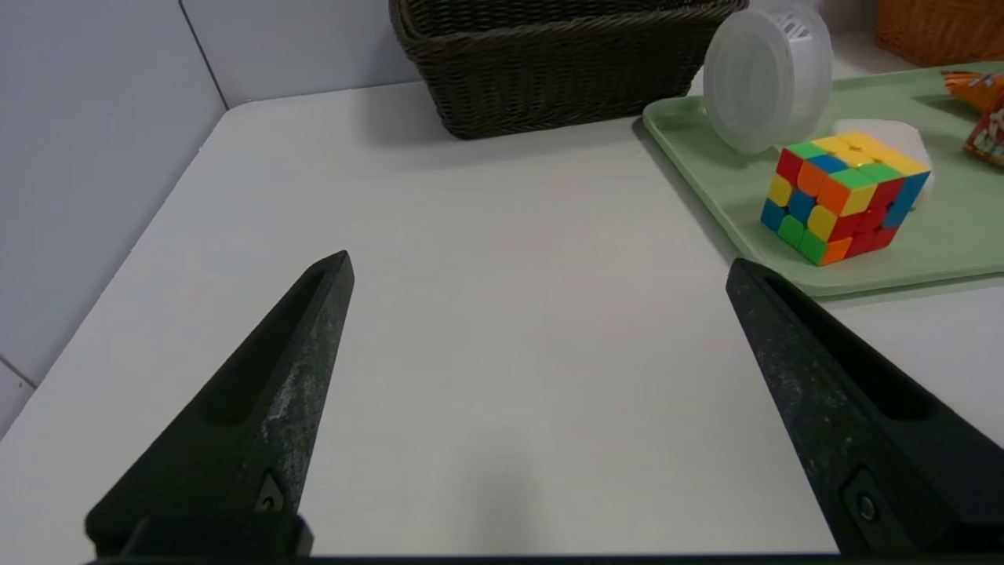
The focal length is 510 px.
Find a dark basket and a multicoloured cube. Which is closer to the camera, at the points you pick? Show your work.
Dark basket: at (531, 63), depth ~ 41.1 cm
Multicoloured cube: at (849, 183), depth ~ 27.5 cm
Depths: 27.5 < 41.1
Closer: multicoloured cube
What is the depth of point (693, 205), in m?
0.368
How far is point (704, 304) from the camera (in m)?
0.294
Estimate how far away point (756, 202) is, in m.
0.361
